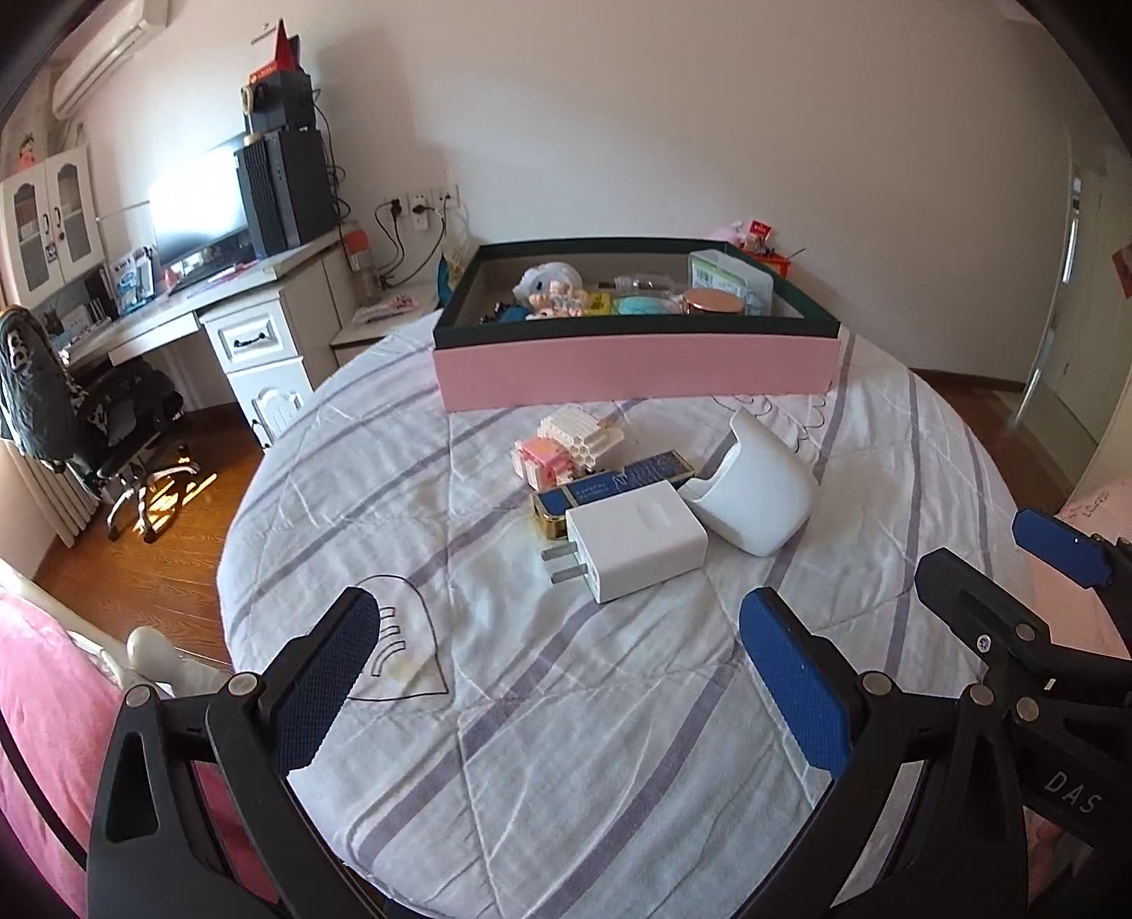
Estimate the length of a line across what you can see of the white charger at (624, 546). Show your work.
Real span ≈ 4.1 cm
Opposite edges: (607, 498), (640, 588)
Apparent span = sqrt((640 - 607)^2 + (588 - 498)^2) = 96 px
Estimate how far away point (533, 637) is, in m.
0.159
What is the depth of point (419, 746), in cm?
12.5
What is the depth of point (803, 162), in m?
1.086
